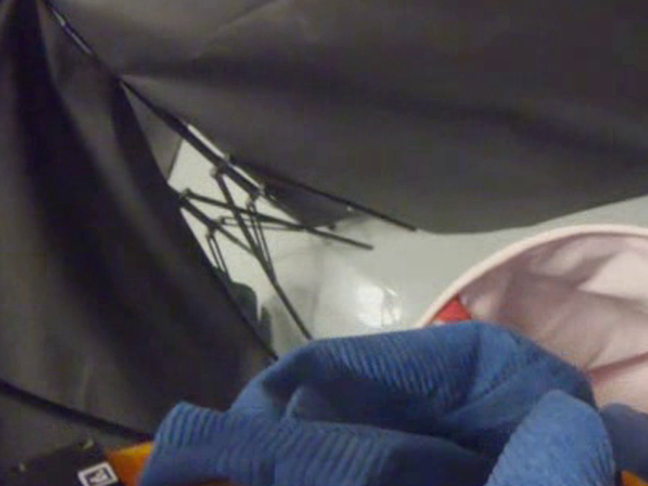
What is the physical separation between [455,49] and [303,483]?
22.67 inches

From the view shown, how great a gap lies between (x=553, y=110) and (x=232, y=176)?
556 mm

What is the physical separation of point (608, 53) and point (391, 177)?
427 millimetres

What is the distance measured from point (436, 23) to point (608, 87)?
243 mm

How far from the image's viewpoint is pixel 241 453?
14.3 centimetres

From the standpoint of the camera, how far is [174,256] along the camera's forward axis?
2.877 feet

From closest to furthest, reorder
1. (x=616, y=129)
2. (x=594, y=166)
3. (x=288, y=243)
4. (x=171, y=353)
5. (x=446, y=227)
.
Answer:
(x=616, y=129)
(x=594, y=166)
(x=171, y=353)
(x=446, y=227)
(x=288, y=243)

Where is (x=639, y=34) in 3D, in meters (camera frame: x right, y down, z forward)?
(0.327, -0.288, 0.464)

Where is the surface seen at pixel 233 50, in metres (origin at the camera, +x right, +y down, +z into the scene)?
(-0.151, -0.280, 0.651)

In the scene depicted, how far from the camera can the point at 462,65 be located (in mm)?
593

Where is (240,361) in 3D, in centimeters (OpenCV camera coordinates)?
(-17.8, 24.3, 97.2)

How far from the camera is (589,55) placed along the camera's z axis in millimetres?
518

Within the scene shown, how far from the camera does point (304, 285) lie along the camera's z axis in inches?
44.68

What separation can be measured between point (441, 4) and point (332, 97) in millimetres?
225

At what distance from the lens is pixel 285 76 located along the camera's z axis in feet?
2.23

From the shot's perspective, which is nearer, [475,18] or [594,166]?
[475,18]

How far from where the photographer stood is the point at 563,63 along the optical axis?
542 mm

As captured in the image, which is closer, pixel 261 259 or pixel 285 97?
pixel 285 97

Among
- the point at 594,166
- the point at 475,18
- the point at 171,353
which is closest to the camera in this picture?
the point at 475,18

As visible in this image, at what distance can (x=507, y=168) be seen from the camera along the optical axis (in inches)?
30.04

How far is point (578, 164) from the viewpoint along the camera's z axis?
713 millimetres

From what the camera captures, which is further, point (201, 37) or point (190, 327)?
point (190, 327)

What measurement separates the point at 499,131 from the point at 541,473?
66.3 centimetres
